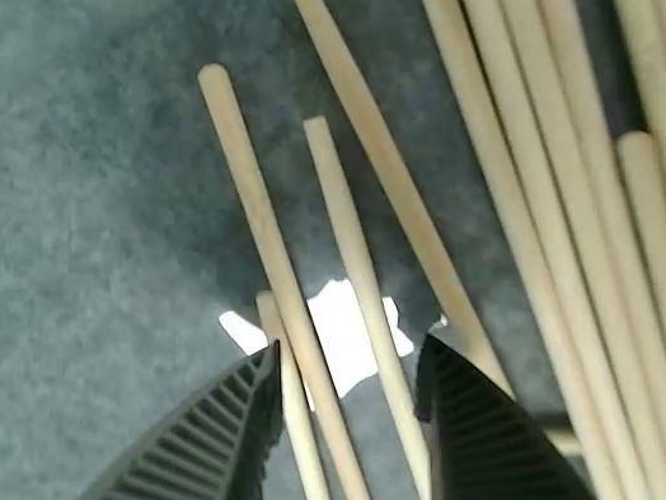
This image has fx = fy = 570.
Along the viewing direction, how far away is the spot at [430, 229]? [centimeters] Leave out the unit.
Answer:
12.4
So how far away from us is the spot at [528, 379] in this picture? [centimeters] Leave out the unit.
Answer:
13.6
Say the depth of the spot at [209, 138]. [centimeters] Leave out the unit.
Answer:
11.8
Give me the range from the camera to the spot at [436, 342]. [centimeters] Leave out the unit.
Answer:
12.5
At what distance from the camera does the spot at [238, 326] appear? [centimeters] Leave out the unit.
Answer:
13.3
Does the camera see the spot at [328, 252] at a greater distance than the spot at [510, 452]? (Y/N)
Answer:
Y
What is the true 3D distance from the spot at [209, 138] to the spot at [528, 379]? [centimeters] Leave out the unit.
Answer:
9.2
